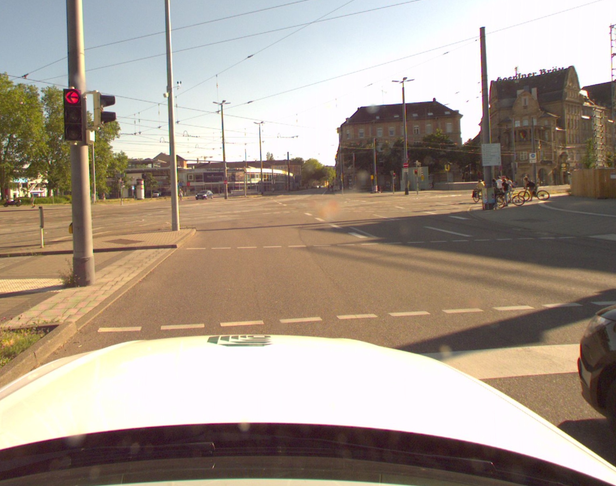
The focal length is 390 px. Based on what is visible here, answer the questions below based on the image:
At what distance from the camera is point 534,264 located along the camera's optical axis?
8.67 metres

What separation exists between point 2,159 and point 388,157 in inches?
2739

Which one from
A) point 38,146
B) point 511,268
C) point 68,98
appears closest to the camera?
point 68,98

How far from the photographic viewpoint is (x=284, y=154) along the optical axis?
159 ft

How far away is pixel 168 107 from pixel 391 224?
1005cm

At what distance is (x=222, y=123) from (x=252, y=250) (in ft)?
153

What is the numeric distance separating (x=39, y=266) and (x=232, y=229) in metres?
7.65

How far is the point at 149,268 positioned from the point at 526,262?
7.49 m

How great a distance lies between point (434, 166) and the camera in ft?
275

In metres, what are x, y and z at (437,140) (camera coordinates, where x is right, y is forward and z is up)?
(24.38, 78.99, 19.88)

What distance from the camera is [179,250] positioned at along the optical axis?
31.3ft

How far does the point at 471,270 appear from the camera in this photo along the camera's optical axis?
7895 millimetres

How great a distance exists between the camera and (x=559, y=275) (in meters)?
7.60

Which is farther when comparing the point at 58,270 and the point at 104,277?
the point at 58,270

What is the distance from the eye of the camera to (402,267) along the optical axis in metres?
8.16

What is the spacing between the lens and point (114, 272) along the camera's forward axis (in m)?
6.79

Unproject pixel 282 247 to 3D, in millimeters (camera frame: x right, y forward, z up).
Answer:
(-735, 10442, -108)

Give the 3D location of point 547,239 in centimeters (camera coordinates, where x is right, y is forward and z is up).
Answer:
(674, 1283, 22)

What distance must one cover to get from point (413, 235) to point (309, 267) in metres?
6.44

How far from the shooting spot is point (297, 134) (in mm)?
30920

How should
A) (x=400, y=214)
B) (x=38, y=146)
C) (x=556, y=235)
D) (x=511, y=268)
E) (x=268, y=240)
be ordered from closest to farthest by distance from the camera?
1. (x=511, y=268)
2. (x=268, y=240)
3. (x=556, y=235)
4. (x=400, y=214)
5. (x=38, y=146)

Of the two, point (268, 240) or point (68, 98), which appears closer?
point (68, 98)

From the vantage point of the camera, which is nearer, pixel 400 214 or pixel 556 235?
pixel 556 235
